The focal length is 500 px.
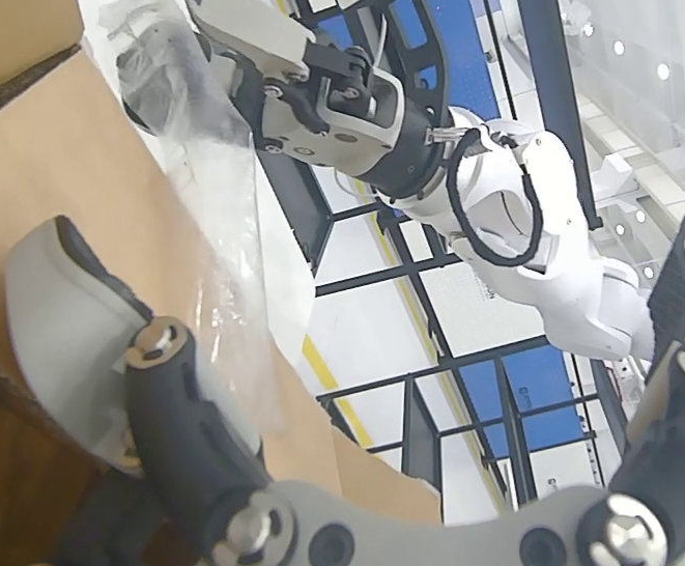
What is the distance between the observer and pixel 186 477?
0.07 m

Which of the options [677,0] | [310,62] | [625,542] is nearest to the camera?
[625,542]

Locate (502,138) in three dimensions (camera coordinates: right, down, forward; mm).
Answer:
(102, -92, 301)

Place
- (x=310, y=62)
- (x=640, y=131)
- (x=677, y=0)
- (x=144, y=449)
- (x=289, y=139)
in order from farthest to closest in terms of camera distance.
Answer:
(x=640, y=131) → (x=677, y=0) → (x=289, y=139) → (x=310, y=62) → (x=144, y=449)

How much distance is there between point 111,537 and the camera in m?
0.09

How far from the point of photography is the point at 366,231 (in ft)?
11.02

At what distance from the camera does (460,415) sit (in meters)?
3.71

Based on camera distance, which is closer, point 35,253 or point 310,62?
point 35,253

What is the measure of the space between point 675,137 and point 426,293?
12.664 ft

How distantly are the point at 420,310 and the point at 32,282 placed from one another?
143.26 inches

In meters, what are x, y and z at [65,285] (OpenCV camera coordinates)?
(-0.046, 0.000, 0.092)

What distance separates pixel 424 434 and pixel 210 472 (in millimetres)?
1845

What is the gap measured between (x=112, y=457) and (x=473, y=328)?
150.79 inches

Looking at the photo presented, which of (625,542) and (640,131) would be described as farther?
(640,131)

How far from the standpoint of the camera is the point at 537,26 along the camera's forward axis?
84.1 cm

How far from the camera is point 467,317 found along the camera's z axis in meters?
3.72

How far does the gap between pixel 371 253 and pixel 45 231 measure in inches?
126.78

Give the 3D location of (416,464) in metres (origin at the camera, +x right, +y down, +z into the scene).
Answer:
(0.235, 0.572, 1.649)

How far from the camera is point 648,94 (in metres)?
5.06

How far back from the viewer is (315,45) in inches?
8.76

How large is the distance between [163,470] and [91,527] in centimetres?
2.4

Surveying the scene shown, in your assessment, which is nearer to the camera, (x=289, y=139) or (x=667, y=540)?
(x=667, y=540)

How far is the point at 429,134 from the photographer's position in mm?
271
